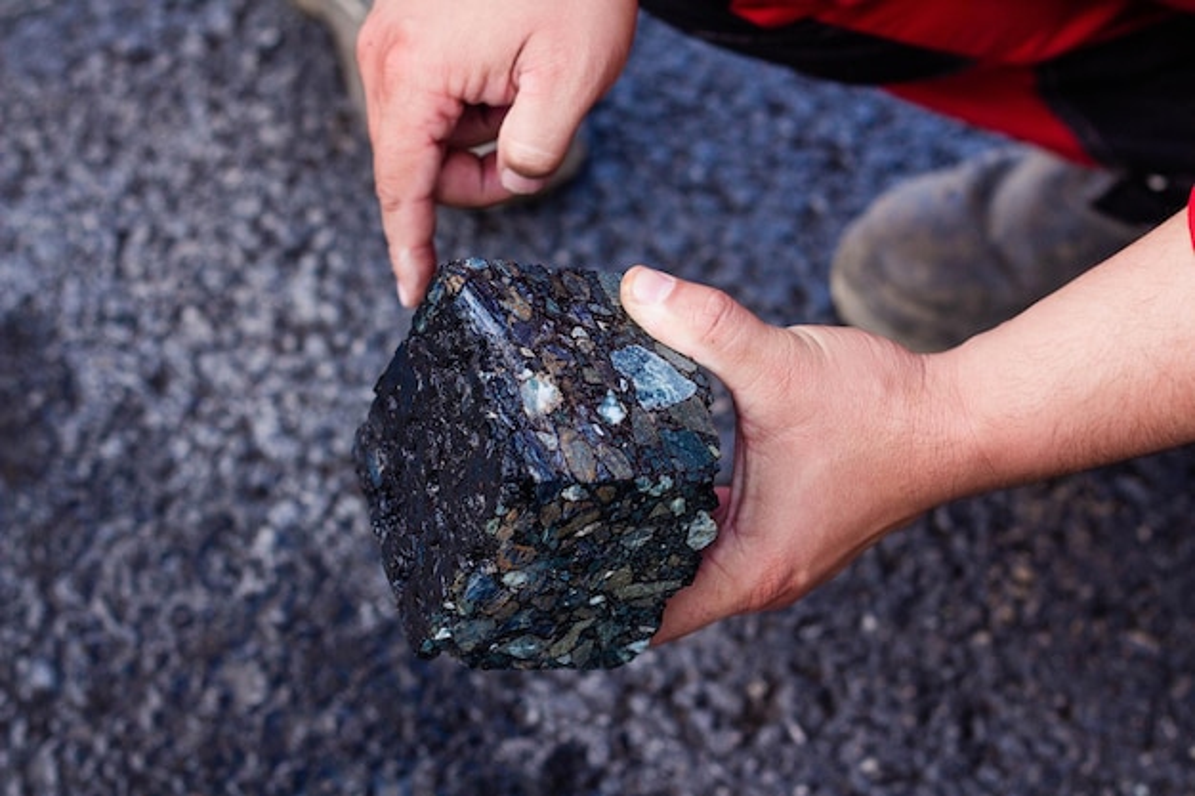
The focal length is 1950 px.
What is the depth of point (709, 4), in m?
0.699
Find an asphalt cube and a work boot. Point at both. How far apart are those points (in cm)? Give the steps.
Asphalt cube: at (535, 470), depth: about 54.5 cm
Work boot: at (976, 245), depth: about 86.9 cm
Offset across the image: about 20.6 cm
Depth offset = 86.9 - 54.5 = 32.4 cm
Distance = sqrt(offset across the image^2 + depth offset^2) = sqrt(20.6^2 + 32.4^2) = 38.4 cm
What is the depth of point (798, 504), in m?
0.603
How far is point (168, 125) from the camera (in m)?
0.919
